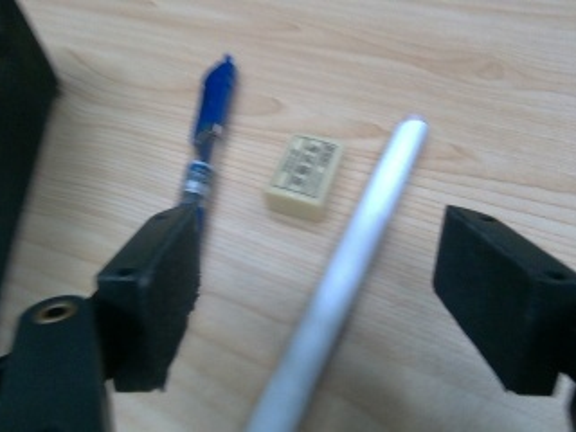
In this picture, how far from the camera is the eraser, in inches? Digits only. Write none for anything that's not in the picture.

5.9

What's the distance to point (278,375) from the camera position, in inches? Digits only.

4.5

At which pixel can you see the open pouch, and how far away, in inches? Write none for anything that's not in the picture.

none

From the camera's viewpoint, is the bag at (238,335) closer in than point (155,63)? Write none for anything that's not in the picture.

none

